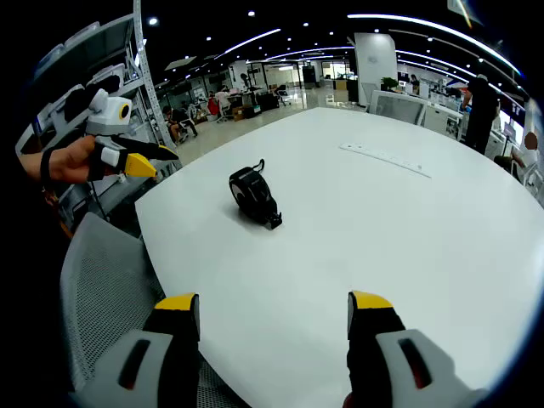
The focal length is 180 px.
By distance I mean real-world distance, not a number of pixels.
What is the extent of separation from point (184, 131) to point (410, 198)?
4.59 m

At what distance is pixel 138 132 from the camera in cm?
83.7

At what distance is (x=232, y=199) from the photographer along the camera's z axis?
390mm

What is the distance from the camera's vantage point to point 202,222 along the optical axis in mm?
347

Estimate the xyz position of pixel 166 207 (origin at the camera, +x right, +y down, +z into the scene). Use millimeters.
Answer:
(-291, -8, 417)

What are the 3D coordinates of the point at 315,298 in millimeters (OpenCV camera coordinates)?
(51, 111, 203)

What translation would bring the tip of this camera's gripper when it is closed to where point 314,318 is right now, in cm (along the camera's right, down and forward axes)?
(4.2, 6.7, 5.8)

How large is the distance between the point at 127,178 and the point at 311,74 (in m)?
6.00

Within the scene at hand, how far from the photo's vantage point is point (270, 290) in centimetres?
22.2

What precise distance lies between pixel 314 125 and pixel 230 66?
5694mm

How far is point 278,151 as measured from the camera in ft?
1.78

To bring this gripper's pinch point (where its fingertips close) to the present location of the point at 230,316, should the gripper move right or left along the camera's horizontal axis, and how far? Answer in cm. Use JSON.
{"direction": "left", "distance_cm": 6.2}

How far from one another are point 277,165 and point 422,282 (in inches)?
16.65

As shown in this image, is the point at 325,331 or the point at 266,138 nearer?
the point at 325,331

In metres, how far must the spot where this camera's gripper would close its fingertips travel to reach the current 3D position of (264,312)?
0.10

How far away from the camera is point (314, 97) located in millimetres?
4439

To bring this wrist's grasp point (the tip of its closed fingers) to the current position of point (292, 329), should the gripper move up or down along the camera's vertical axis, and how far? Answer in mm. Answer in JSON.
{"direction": "down", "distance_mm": 78}

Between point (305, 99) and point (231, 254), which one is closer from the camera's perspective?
point (231, 254)

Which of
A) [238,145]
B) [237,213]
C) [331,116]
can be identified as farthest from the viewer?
[331,116]

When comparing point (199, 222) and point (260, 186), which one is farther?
point (199, 222)

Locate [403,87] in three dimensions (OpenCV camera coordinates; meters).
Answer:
(3.438, -3.299, 3.028)

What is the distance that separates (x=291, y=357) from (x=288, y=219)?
0.22 meters

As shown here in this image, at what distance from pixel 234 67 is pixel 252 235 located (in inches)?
244.89

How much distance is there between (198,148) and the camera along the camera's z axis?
9.774 feet

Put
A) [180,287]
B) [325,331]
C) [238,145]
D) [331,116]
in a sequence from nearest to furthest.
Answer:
[325,331], [180,287], [238,145], [331,116]

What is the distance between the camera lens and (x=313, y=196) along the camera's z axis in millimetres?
351

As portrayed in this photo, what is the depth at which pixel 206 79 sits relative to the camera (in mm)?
4406
